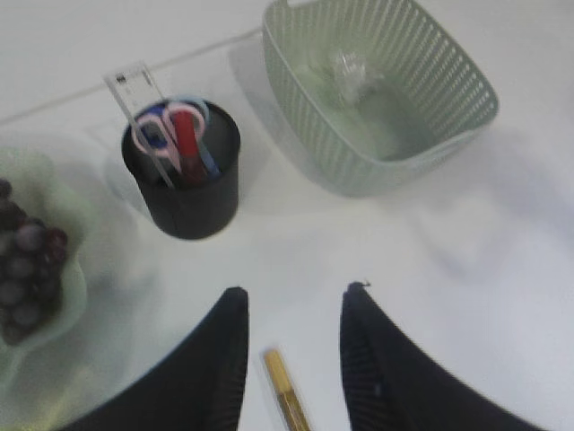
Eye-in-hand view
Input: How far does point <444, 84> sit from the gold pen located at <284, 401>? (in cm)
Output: 31.6 cm
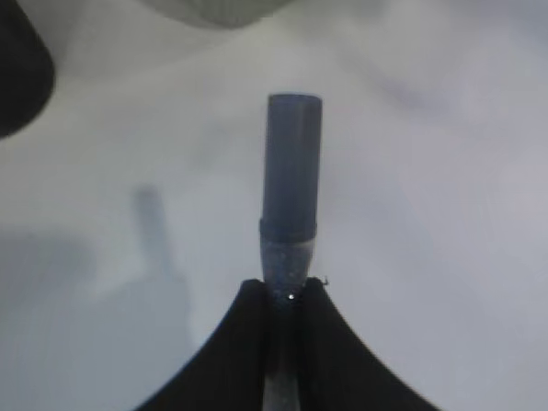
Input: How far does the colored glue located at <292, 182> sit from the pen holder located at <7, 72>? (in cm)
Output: 19.3 cm
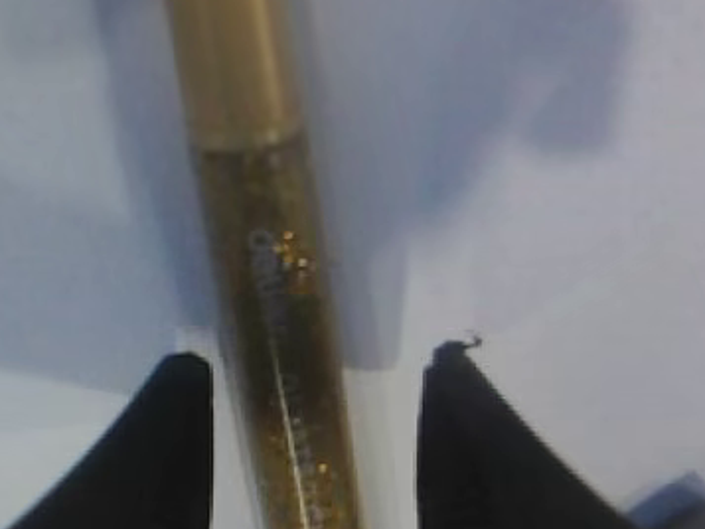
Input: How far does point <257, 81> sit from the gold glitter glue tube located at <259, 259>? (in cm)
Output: 2.2 cm
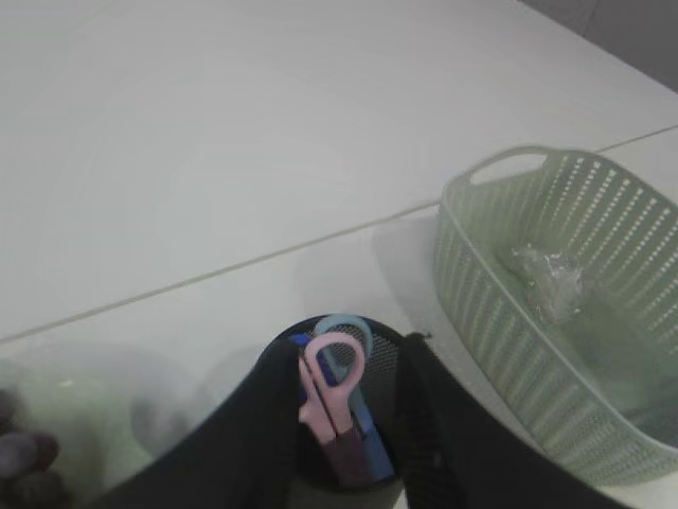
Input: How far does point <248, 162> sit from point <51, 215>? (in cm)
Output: 16.5 cm
